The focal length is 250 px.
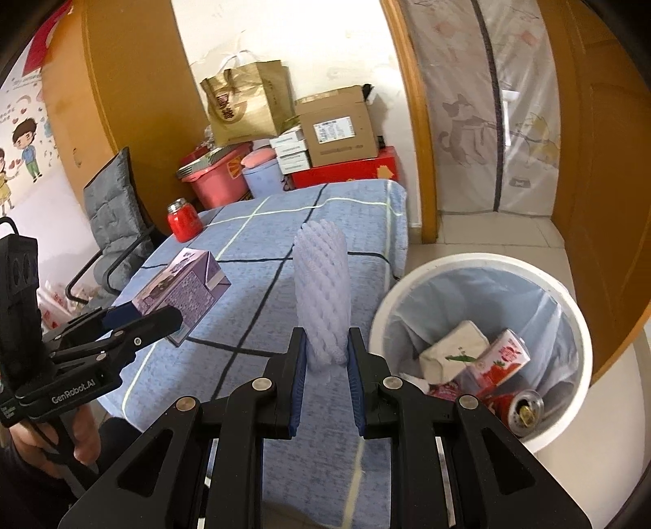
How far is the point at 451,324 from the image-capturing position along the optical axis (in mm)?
309

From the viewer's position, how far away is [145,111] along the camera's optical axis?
672 mm

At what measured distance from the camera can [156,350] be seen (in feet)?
0.954

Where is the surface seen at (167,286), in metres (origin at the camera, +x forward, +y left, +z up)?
(0.156, 0.114, -0.009)

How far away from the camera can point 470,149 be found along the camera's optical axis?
3.244ft

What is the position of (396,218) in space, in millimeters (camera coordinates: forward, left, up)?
(421, -128, 97)

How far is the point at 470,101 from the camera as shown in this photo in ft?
2.687

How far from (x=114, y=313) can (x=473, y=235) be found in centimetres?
134.9

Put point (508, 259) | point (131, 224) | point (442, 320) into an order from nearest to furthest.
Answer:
point (508, 259) < point (442, 320) < point (131, 224)

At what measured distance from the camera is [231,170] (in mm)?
944

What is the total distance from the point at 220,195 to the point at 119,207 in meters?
0.445

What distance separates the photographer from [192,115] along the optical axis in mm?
909

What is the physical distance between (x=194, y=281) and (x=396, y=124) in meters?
0.958

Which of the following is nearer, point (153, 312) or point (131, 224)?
point (153, 312)

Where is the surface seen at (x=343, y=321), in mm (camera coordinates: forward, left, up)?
(119, -9, -23)

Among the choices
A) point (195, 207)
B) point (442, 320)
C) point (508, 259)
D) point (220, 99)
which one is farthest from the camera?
point (195, 207)

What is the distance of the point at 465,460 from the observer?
43 mm

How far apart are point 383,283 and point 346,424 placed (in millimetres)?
171

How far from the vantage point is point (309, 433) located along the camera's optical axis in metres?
0.175

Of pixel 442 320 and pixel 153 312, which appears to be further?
pixel 442 320

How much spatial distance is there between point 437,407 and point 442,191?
139.5 cm

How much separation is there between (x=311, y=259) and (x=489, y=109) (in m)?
1.294

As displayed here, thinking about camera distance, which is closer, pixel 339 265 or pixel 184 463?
pixel 184 463
